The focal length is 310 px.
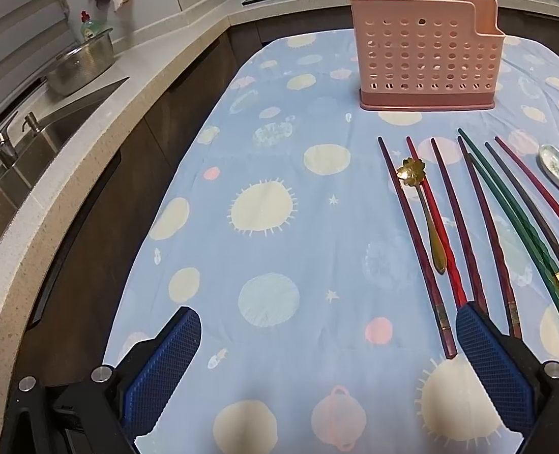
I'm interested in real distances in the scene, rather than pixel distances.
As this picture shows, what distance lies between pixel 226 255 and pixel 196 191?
10.2 centimetres

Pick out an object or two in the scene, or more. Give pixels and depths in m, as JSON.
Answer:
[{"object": "chopsticks", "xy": [492, 232], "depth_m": 0.217}, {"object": "counter", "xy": [110, 106], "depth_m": 0.484}, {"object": "small gold spoon", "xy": [437, 253], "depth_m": 0.223}, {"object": "pink utensil holder", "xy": [427, 55], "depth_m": 0.288}]

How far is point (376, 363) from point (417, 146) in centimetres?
23.0

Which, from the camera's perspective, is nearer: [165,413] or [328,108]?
[165,413]

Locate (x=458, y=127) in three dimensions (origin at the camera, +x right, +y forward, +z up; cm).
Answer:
(20.7, 31.0, 11.7)

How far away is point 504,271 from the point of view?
19.2 centimetres

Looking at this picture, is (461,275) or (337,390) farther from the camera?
(461,275)

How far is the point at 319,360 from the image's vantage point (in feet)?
0.660

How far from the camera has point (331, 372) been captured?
19.3 centimetres

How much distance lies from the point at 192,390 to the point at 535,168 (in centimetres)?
38.6

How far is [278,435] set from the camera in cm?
17.4

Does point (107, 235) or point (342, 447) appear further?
point (107, 235)

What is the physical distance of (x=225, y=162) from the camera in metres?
0.364

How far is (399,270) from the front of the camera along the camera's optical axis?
8.91 inches

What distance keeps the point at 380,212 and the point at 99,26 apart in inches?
44.80

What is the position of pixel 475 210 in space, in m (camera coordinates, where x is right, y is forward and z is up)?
(0.173, 0.238, 0.014)

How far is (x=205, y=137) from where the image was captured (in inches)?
16.38

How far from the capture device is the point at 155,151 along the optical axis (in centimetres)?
55.6
